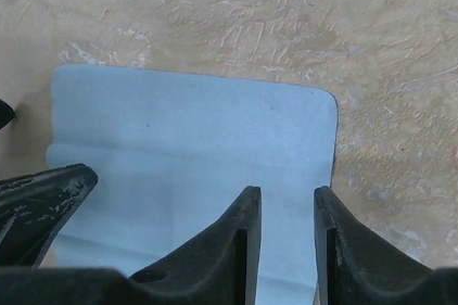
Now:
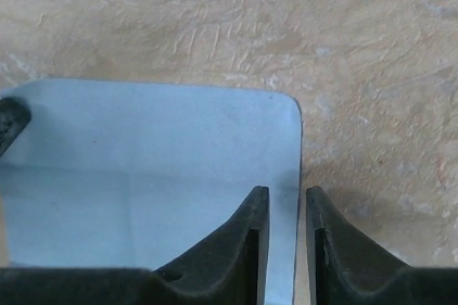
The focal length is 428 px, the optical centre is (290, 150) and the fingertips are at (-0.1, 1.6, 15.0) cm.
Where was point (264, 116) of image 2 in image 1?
[305, 109]
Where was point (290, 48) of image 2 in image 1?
[325, 45]
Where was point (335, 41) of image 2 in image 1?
[366, 40]
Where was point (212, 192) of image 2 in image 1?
[251, 176]
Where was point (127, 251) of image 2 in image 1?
[167, 228]
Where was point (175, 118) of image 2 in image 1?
[219, 106]
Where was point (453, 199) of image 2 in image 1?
out of view
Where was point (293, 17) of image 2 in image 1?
[330, 18]
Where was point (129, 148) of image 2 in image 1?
[178, 133]
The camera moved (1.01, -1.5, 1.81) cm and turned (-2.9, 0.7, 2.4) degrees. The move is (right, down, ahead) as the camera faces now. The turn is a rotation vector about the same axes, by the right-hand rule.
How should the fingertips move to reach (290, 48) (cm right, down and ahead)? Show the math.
Match in image 1: (325, 45)
Lens distortion: small
With the camera's turn undone = (325, 45) rotated by (2.9, -0.7, -2.4) degrees = (315, 21)
Shift in y = 21 − 48 = -27 px
Pixels from centre = 21 − 150 = -129 px
Depth = (focal length × move down − pixels from centre × move ahead) ÷ shift = (428 × (-1.5) − (-129) × 1.81) ÷ (-27) = (-642 − (-233.49)) ÷ (-27) = -408.51 ÷ (-27) = 15.1 cm
Right of the camera = (x − centre x) × depth ÷ focal length = (290 − 290) × 15.1 ÷ 428 = 0.0 cm
Down from the camera = (y − centre y) × depth ÷ focal length = (48 − 150) × 15.1 ÷ 428 = -3.6 cm
Offset = (right, down, depth) − fingertips = (0.0, -3.6, 15.1) − (-0.1, 1.6, 15.0) = (0.1, -5.2, 0.1) cm
Between the fingers? no
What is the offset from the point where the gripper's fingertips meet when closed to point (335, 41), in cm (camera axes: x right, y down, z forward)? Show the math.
Match in image 1: (366, 40)
Lens distortion: small
With the camera's turn undone = (366, 40) rotated by (2.9, -0.7, -2.4) degrees = (357, 14)
Shift in y = 14 − 41 = -27 px
Pixels from centre = 14 − 150 = -136 px
Depth = (focal length × move down − pixels from centre × move ahead) ÷ shift = (428 × (-1.5) − (-136) × 1.81) ÷ (-27) = (-642 − (-246.16)) ÷ (-27) = -395.84 ÷ (-27) = 14.7 cm
Right of the camera = (x − centre x) × depth ÷ focal length = (335 − 290) × 14.7 ÷ 428 = 1.5 cm
Down from the camera = (y − centre y) × depth ÷ focal length = (41 − 150) × 14.7 ÷ 428 = -3.7 cm
Offset = (right, down, depth) − fingertips = (1.5, -3.7, 14.7) − (-0.1, 1.6, 15.0) = (1.6, -5.3, -0.3) cm
Between the fingers? no
